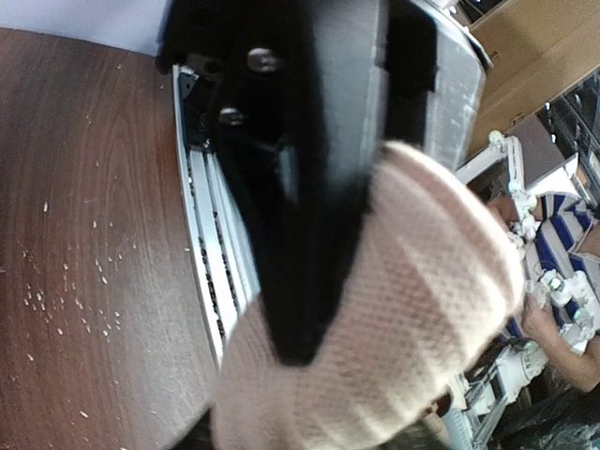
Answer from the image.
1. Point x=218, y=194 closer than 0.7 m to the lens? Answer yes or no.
Yes
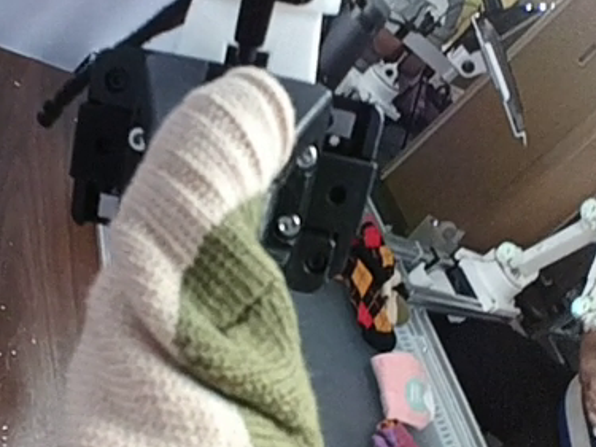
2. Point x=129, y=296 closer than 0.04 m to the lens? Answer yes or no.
No
